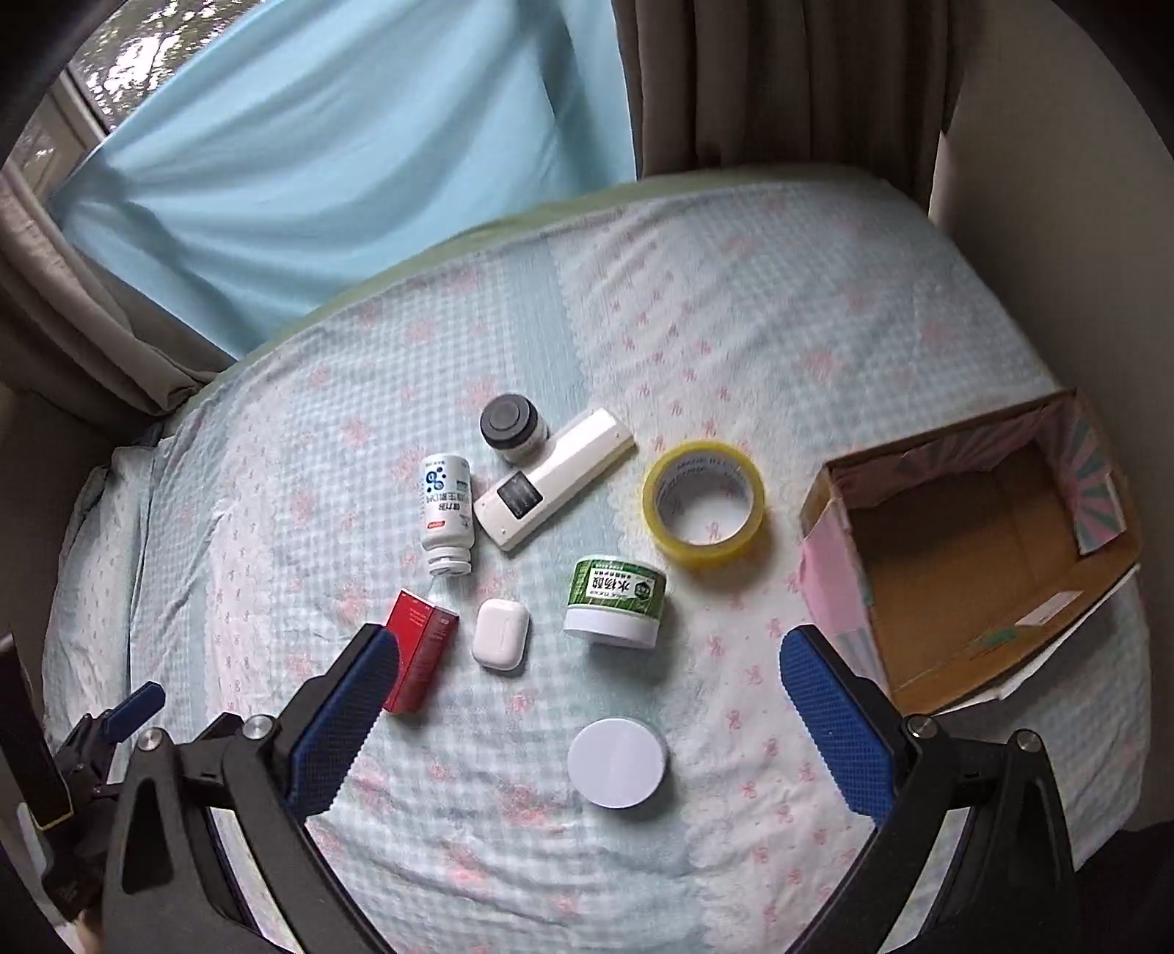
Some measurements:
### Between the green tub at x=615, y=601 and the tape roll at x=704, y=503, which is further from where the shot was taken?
tape roll

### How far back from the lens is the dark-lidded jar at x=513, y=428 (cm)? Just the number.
38.9

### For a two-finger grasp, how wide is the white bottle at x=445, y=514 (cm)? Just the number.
4.4

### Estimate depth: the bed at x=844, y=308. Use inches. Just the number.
15.9

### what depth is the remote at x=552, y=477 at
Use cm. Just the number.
39.5

